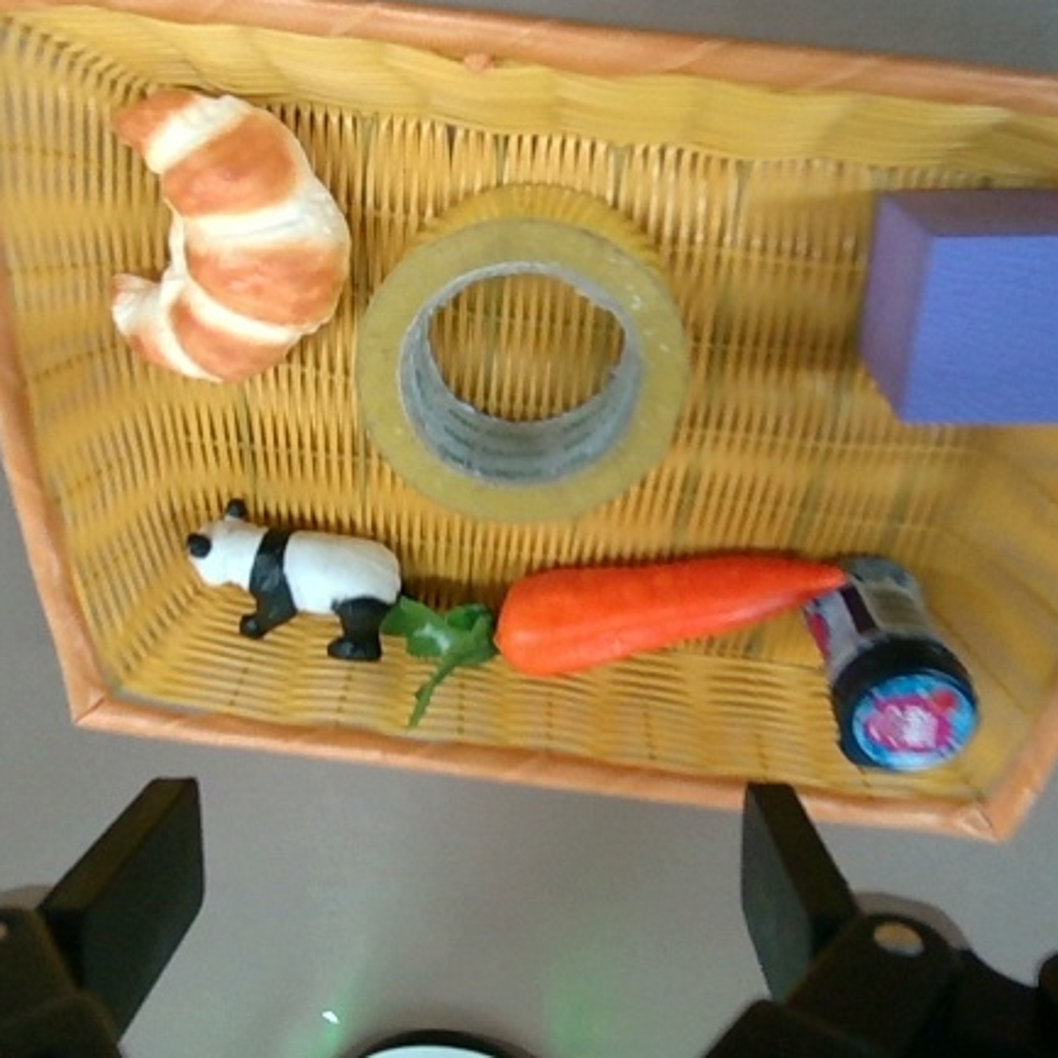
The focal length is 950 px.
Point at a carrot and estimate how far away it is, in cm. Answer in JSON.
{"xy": [568, 619], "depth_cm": 38.7}
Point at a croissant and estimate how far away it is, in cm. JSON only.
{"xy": [255, 277], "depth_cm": 30.4}
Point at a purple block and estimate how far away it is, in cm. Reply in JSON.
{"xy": [998, 294], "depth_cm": 27.8}
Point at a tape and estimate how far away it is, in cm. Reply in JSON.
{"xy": [499, 470], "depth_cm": 34.5}
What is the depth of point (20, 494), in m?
0.338
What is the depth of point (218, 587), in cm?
42.3
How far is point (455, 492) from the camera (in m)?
0.341
